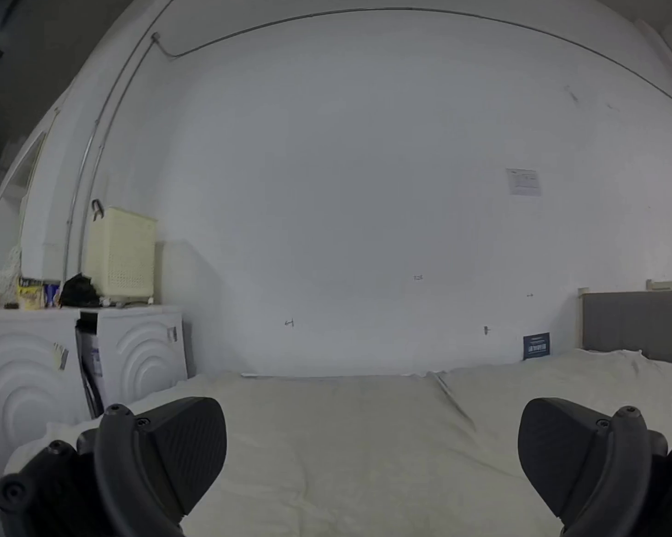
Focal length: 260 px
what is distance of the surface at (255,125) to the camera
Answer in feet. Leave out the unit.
4.8
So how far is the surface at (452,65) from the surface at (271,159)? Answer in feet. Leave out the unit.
4.5
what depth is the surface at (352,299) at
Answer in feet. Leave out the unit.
4.1
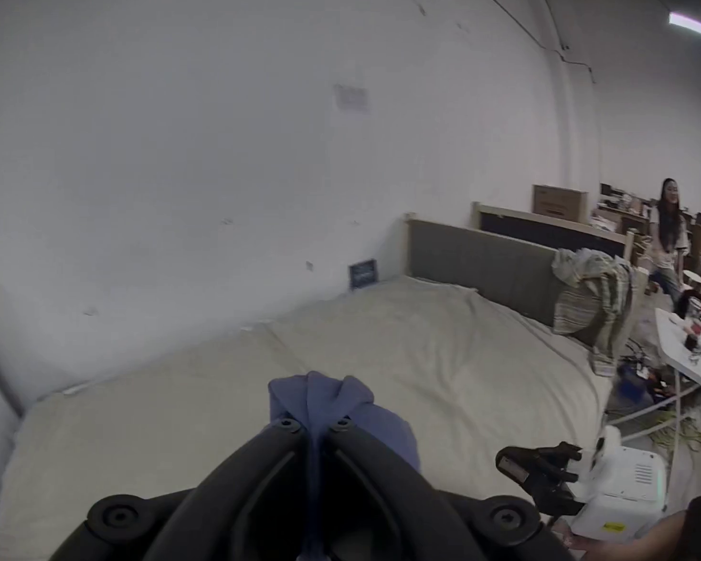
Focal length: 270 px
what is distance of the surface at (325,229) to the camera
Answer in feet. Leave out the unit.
4.2
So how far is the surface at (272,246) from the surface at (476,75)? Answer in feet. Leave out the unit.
7.0
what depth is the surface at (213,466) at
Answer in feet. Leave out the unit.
1.5
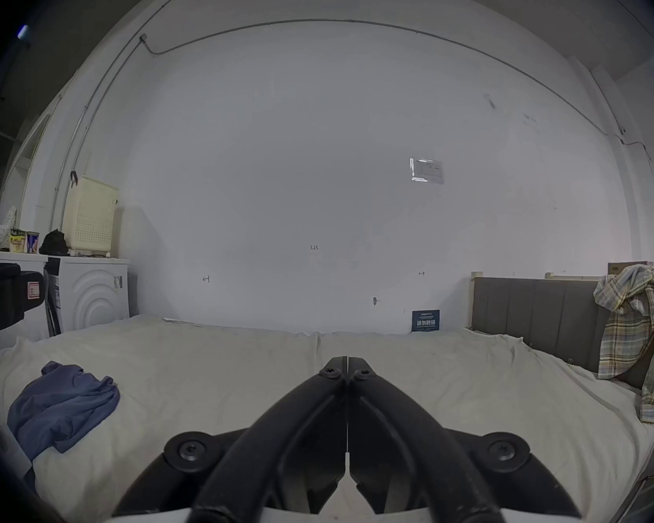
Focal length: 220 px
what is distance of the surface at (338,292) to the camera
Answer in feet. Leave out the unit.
3.9
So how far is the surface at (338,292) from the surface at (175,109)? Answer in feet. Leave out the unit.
6.3
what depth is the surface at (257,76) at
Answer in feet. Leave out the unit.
4.2
